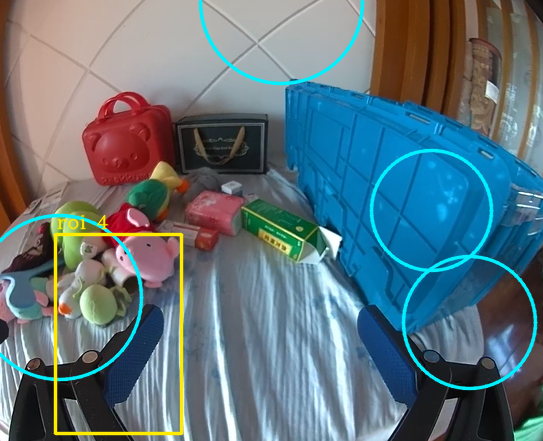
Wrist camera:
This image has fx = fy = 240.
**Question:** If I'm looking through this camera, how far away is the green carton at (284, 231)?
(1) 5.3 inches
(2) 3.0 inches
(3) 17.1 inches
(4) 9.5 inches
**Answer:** (3)

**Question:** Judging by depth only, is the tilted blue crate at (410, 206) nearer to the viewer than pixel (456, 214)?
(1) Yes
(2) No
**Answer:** (2)

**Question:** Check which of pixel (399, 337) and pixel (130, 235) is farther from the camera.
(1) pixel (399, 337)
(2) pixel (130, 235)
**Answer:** (2)

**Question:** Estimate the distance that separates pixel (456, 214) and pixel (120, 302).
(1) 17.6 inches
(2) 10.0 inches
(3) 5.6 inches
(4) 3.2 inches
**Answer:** (1)

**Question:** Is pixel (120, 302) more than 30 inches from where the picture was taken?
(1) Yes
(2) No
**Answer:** (2)

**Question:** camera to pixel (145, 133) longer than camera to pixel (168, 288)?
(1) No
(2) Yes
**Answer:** (2)

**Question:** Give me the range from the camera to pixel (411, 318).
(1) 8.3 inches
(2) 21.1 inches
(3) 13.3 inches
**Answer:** (1)

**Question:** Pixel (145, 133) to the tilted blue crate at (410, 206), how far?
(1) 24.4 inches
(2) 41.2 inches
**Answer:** (1)

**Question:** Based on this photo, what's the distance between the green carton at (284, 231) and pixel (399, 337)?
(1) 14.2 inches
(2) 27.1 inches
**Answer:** (1)

